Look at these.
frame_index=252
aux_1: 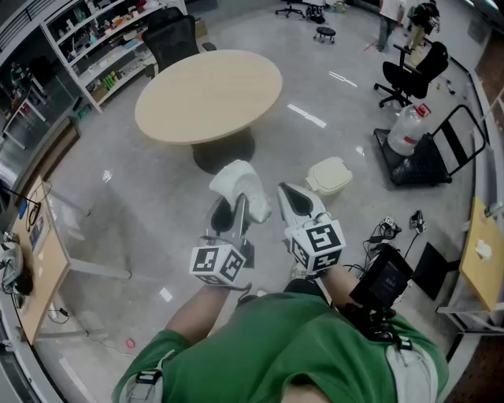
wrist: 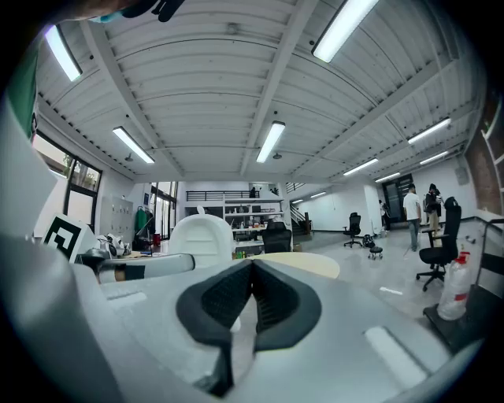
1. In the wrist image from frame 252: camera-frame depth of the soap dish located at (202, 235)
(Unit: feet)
0.5
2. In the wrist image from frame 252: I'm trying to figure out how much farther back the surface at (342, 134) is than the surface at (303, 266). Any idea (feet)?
3.4
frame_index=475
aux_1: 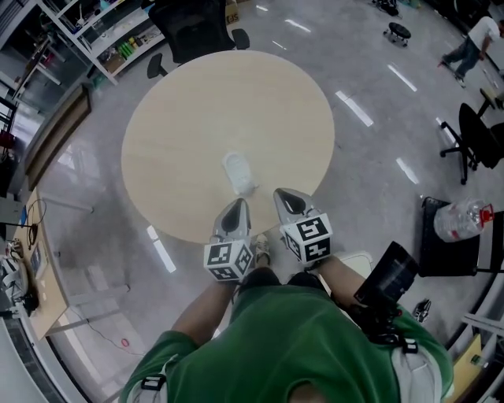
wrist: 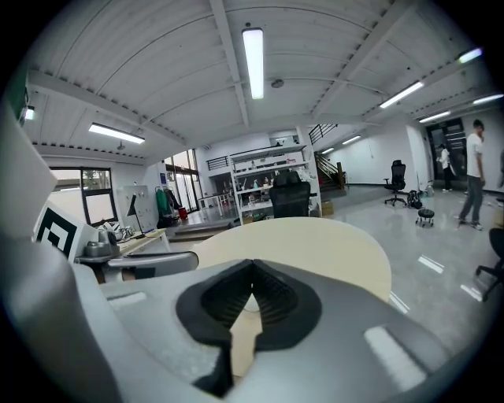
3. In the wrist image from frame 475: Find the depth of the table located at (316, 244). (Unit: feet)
1.7
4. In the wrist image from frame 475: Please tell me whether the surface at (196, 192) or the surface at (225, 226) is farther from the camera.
surface at (196, 192)
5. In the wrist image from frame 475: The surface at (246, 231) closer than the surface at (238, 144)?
Yes.
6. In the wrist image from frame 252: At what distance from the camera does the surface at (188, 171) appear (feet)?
11.3
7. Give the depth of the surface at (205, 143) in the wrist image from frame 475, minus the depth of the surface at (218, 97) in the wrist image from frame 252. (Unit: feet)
5.7
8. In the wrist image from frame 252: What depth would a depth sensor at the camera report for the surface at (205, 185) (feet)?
16.1
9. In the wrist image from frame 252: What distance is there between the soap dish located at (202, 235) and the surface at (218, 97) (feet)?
6.4
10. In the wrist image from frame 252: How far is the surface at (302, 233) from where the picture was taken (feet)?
18.4
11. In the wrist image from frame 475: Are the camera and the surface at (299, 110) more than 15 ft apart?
No.
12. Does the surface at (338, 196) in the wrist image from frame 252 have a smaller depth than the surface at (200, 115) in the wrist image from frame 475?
No.
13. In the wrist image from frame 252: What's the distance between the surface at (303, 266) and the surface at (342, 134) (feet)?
8.9
